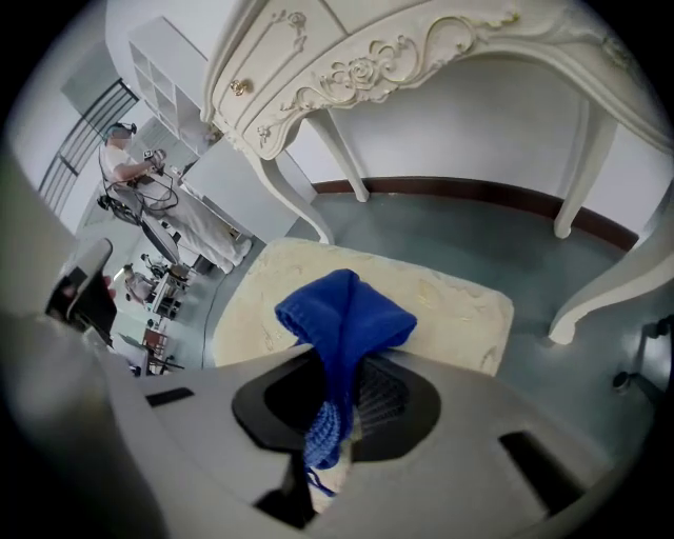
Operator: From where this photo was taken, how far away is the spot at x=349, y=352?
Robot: Looks like 8.5 cm.
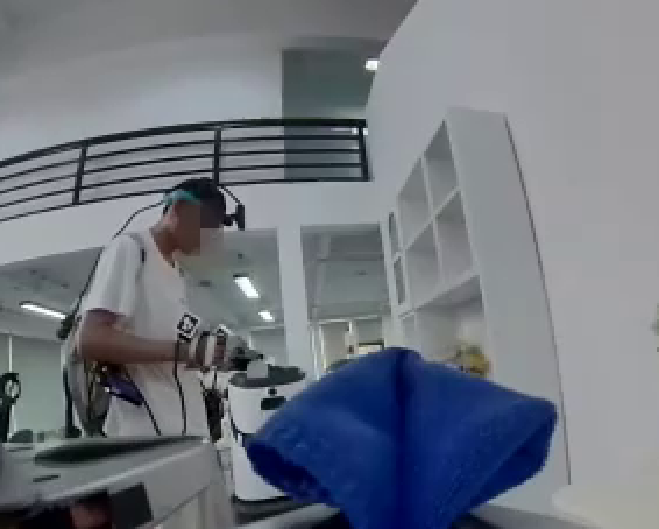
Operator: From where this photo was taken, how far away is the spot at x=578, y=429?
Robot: Looks like 84.0 cm.
